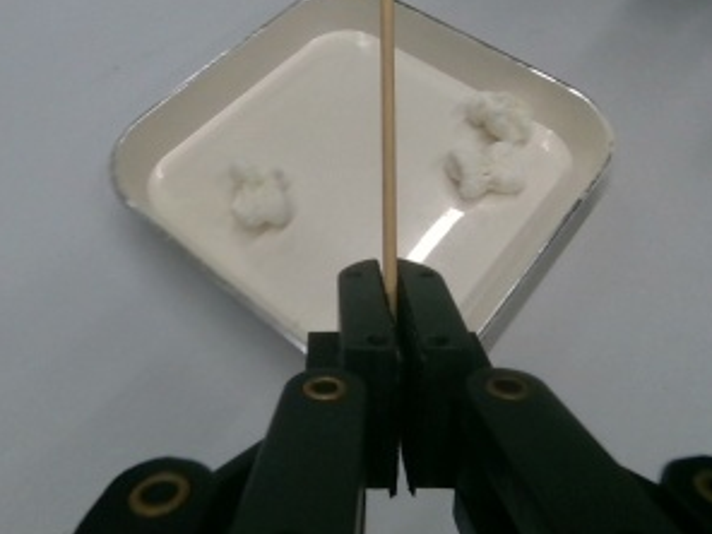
From the camera, the spot at x=672, y=68 is more distant than the spot at x=357, y=285 by 0.15m.
From the camera, the spot at x=520, y=275 is more distant than the spot at x=354, y=309 by 0.08m.
From the camera, the spot at x=270, y=78 is more distant than the spot at x=265, y=198 by 0.04m.
From where the picture was taken, the spot at x=422, y=345 is about 0.08m away.
Taking depth into account, the spot at x=672, y=68 and the spot at x=357, y=285 are 0.23m apart.
Measured in 3D, the distance from the spot at x=520, y=275 to the spot at x=265, y=198 is 0.09m.
The straight-line distance between the spot at x=270, y=78 and the spot at x=422, y=345 is 0.19m.
